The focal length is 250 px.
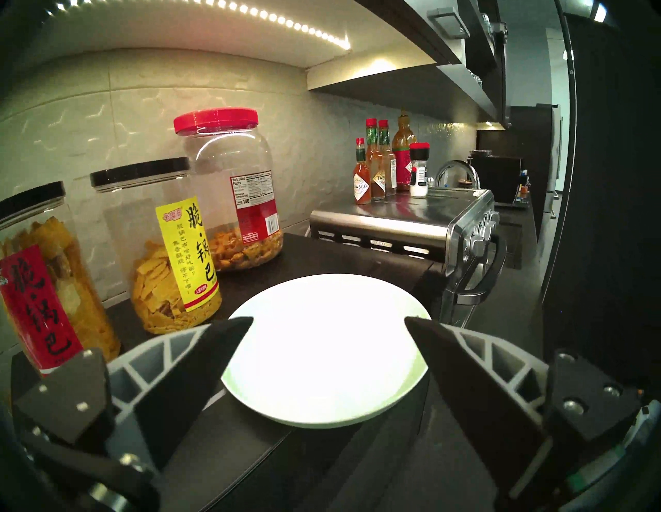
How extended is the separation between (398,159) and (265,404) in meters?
0.615

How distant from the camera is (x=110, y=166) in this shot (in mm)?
310

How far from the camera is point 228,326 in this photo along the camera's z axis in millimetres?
99

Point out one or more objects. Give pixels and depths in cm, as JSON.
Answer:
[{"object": "plate", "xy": [324, 354], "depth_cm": 21.5}]

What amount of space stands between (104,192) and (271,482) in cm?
26.0

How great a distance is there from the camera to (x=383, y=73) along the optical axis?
0.461 metres

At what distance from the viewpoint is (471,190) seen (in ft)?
2.039

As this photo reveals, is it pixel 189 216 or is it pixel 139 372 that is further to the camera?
pixel 189 216

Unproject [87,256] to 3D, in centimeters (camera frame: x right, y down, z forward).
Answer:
(-34.8, 0.3, 30.7)

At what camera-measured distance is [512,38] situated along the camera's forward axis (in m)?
2.103

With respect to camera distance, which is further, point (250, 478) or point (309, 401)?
point (309, 401)

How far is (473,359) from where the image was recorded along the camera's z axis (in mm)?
69

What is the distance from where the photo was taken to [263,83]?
47.8 centimetres

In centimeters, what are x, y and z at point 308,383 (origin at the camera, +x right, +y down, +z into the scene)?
(-1.6, 9.8, 18.7)

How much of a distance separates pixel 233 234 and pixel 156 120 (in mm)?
225

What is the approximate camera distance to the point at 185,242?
232 mm

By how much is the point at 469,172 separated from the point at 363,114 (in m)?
0.646

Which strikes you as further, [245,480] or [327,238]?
[327,238]
